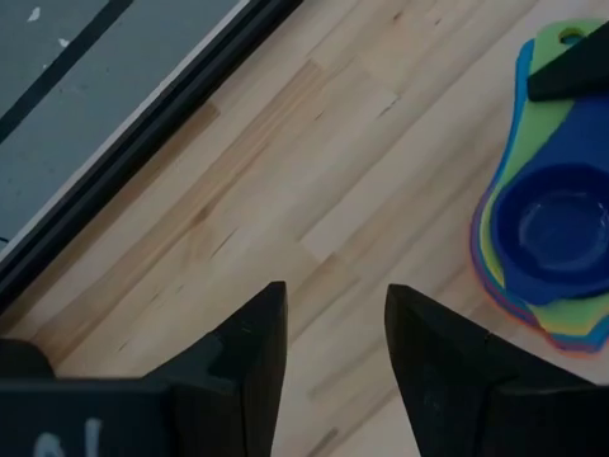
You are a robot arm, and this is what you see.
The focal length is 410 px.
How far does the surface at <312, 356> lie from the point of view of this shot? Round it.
28 cm
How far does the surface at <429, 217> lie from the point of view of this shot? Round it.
28 cm
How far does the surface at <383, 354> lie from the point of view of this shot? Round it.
27 cm
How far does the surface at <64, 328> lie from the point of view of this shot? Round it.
31 cm
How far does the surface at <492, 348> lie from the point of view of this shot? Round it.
7 cm
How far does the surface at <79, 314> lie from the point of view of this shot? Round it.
31 cm
